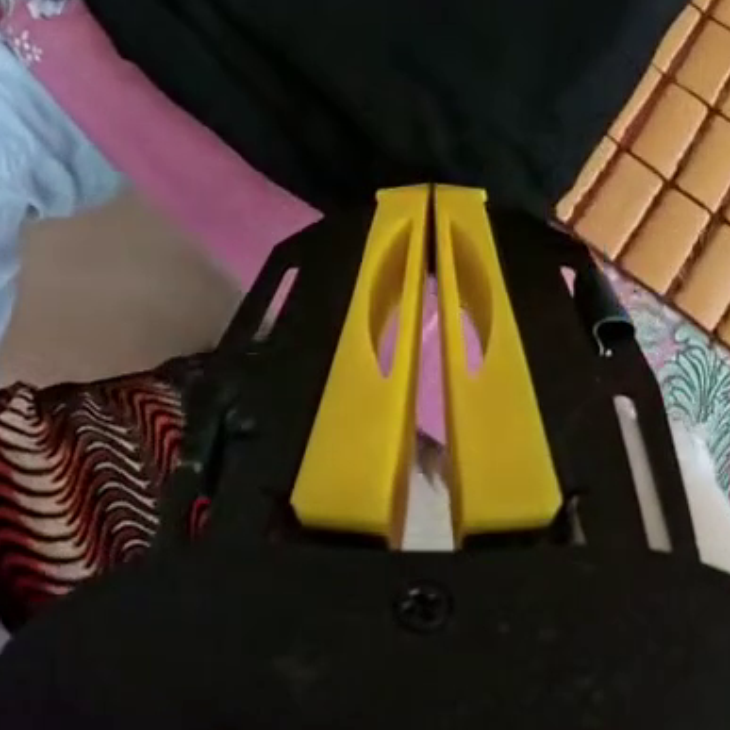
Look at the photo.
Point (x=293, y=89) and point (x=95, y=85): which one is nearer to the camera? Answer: point (x=293, y=89)
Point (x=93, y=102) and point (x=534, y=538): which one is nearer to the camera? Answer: point (x=534, y=538)
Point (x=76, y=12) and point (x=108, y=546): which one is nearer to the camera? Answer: point (x=76, y=12)
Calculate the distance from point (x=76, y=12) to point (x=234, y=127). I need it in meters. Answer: 0.173
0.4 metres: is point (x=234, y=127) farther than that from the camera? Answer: No
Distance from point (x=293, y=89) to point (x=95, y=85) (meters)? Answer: 0.165
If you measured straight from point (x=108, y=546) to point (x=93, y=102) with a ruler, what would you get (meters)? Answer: 0.291
